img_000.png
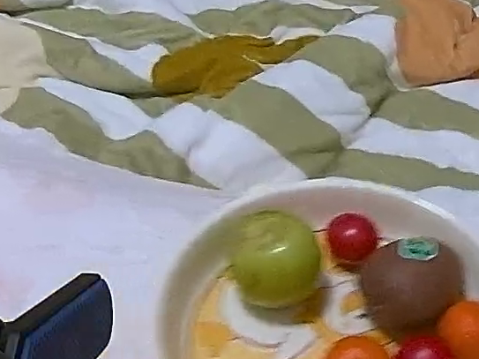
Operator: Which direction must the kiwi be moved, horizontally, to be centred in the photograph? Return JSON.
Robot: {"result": "left"}
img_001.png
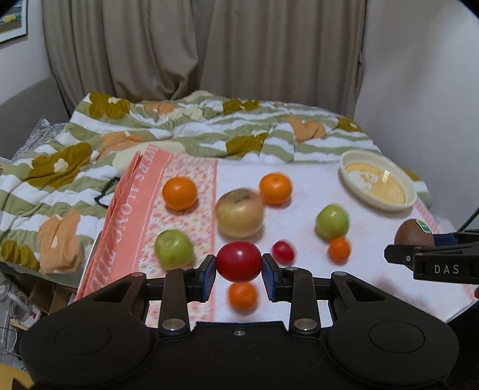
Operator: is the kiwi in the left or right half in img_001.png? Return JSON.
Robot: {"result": "right"}
